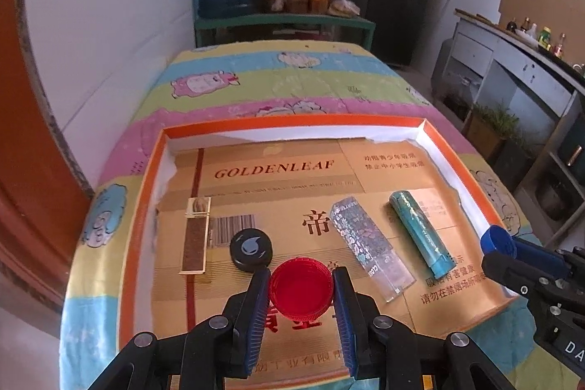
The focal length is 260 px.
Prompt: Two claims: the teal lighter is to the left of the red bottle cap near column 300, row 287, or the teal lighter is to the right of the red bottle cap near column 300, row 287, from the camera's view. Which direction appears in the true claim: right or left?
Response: Right

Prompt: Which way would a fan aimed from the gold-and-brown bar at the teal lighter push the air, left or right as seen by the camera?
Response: Right

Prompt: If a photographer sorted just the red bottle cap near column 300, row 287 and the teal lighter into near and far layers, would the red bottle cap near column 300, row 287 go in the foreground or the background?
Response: The foreground

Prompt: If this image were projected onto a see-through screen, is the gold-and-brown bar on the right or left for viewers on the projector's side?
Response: Left

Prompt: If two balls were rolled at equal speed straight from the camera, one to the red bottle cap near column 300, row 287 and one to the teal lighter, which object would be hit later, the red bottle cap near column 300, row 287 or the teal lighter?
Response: The teal lighter

